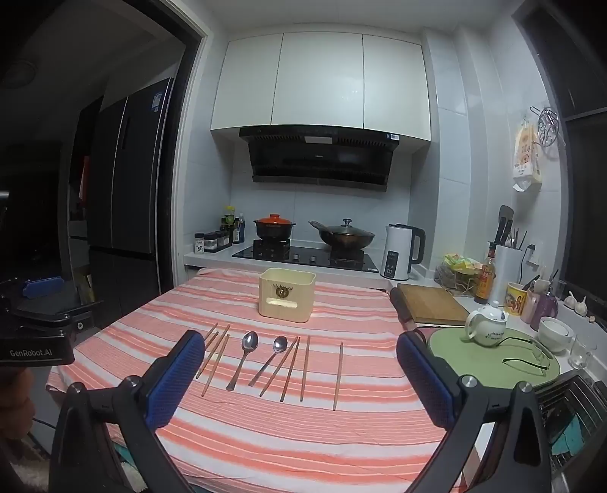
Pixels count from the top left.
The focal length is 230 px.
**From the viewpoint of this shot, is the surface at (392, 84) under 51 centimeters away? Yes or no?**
No

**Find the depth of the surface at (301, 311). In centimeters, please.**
68.8 centimeters

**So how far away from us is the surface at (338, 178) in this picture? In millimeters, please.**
1394 millimeters

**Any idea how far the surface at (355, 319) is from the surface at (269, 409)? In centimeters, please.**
44.2 centimeters

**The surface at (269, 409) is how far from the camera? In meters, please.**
0.358 meters

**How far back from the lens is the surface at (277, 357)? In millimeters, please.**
521 millimeters

